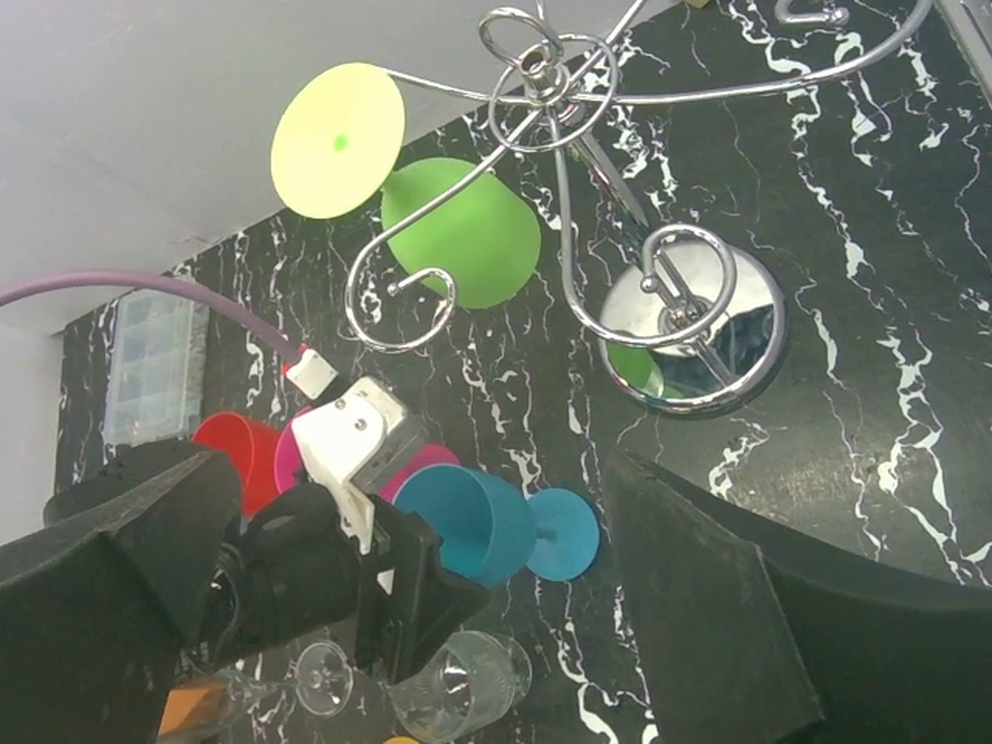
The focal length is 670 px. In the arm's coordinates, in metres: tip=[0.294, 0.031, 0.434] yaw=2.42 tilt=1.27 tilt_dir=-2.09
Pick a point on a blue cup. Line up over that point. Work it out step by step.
Blue cup: at (465, 502)
Spot straight below the gripper: (722, 565)
Gap right in the image ≈ -0.140 m
Gap up in the image ≈ 0.042 m
Image right, in the arm's axes = (cos(yaw), sin(yaw)) = (cos(2.42), sin(2.42)) = (-0.751, 0.661)
Image up, in the arm's axes = (-sin(yaw), cos(yaw)) = (-0.661, -0.751)
Move = gap right × image right + gap up × image up = -0.140 × (-0.751, 0.661) + 0.042 × (-0.661, -0.751) = (0.077, -0.124) m
Target = tip + move = (0.294, 0.031) + (0.077, -0.124) = (0.371, -0.093) m
Distance to move = √(0.077² + (-0.124)²) = 0.146 m
Already lined up (within 0.02 m)? 0.146 ≥ 0.02, so no
